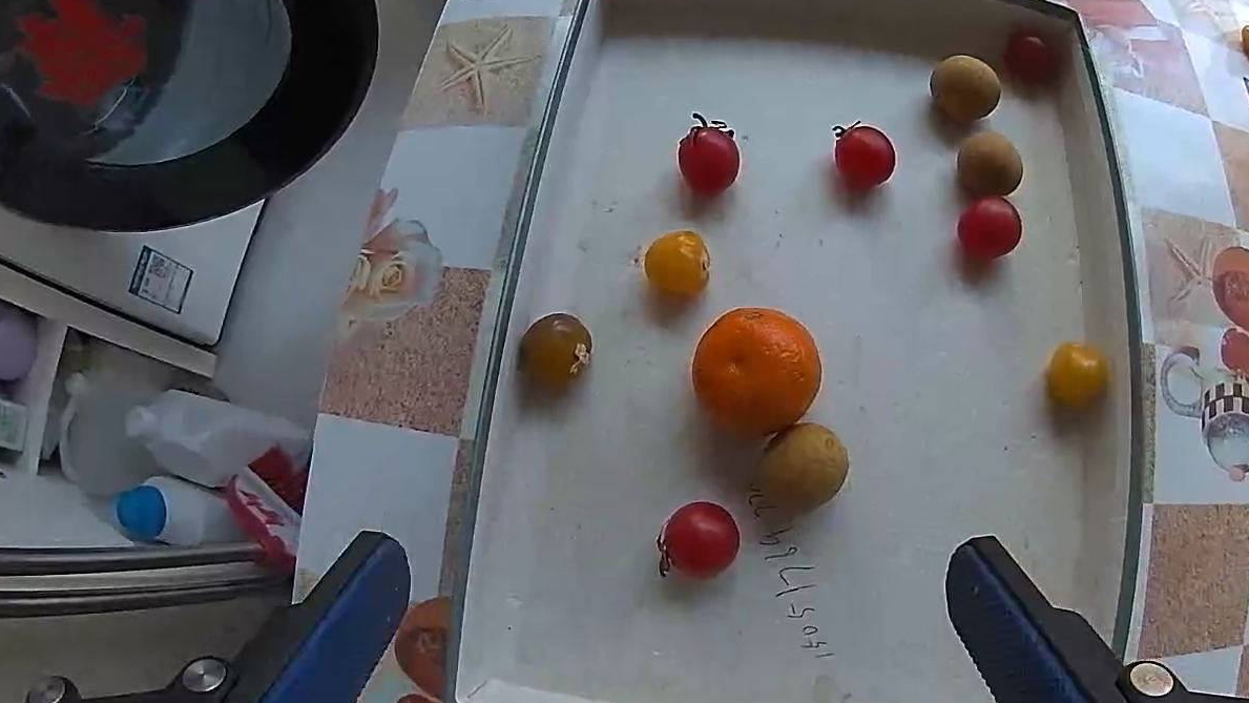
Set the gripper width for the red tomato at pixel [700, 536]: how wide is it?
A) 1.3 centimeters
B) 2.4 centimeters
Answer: B
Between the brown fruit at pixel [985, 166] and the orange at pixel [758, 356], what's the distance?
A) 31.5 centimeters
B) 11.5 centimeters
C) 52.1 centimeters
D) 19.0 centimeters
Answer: B
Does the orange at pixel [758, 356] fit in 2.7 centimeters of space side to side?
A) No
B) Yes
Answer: A
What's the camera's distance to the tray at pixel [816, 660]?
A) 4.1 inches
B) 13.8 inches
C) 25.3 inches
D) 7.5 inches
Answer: D
